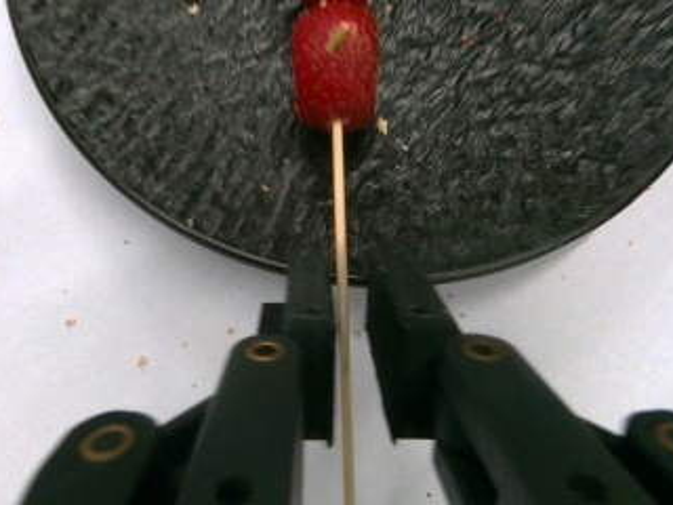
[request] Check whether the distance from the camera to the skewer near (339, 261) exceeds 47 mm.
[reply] yep
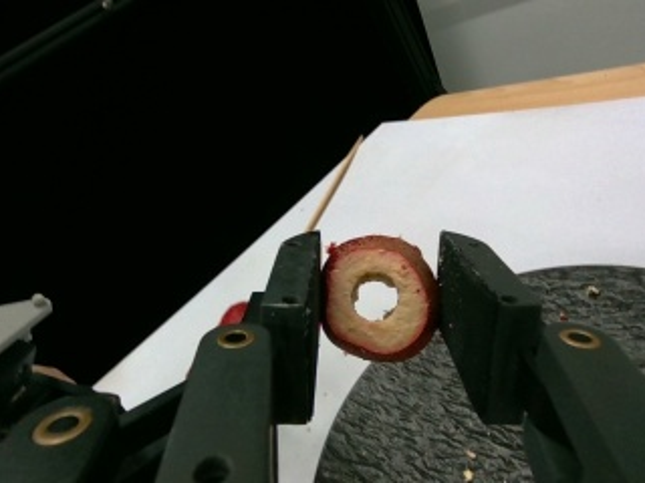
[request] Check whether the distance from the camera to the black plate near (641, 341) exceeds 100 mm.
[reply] yep
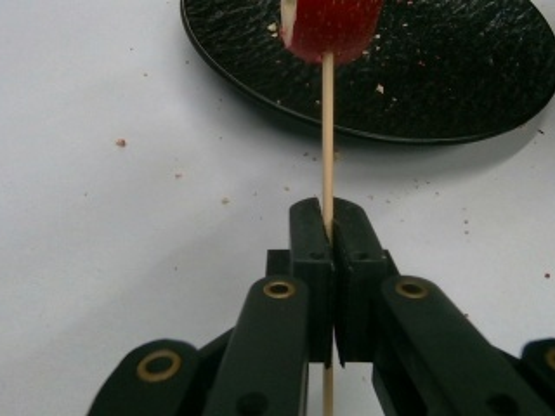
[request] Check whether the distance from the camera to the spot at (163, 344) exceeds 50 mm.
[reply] yep
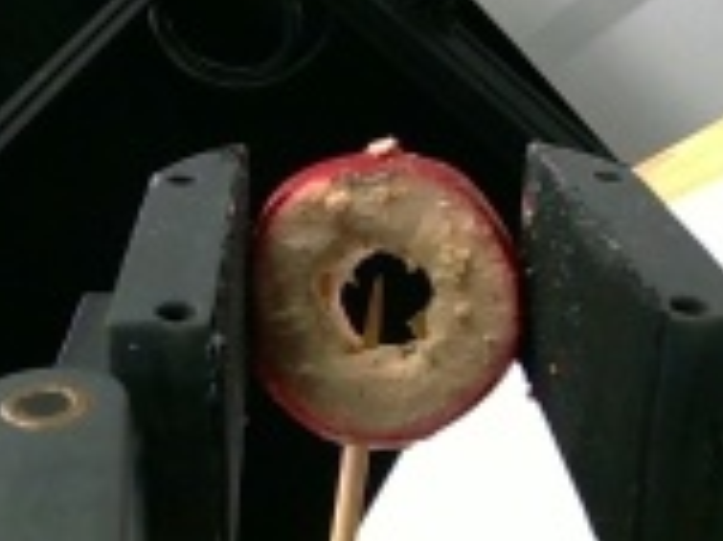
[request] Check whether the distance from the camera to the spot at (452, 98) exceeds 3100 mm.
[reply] nope
